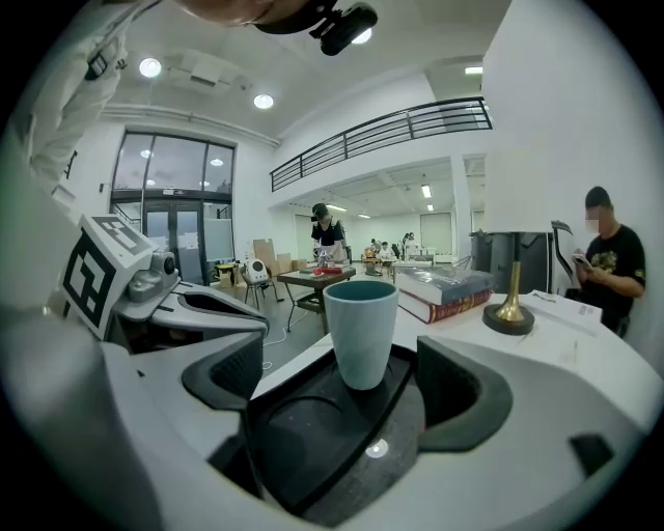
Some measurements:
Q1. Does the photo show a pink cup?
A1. Nope

